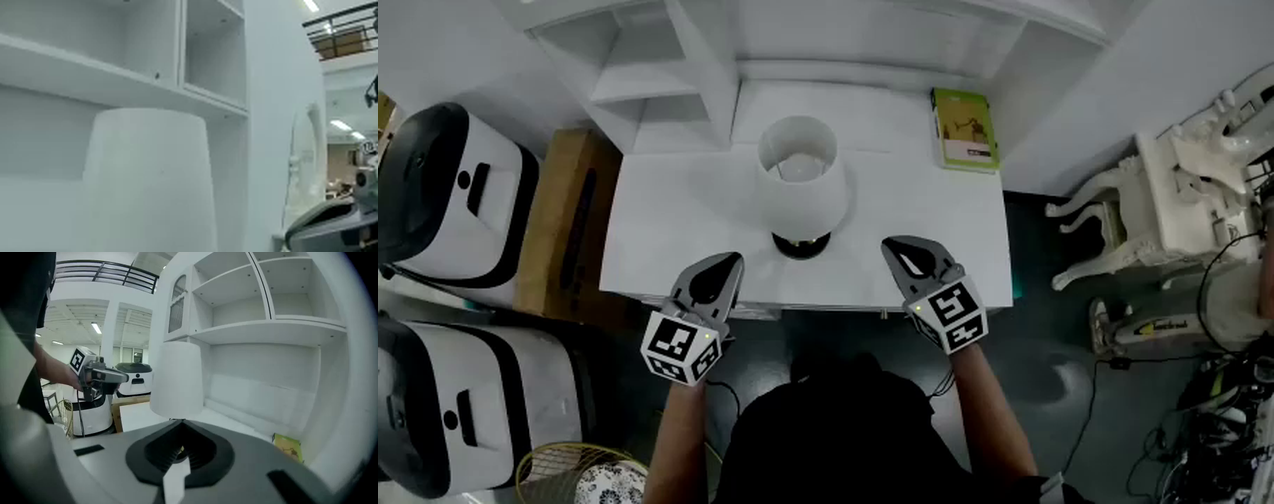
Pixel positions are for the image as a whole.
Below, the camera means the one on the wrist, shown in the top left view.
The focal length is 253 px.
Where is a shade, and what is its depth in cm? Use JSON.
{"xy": [149, 190], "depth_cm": 19.9}
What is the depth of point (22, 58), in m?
0.395
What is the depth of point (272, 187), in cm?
132.8
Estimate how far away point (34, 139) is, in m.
0.587
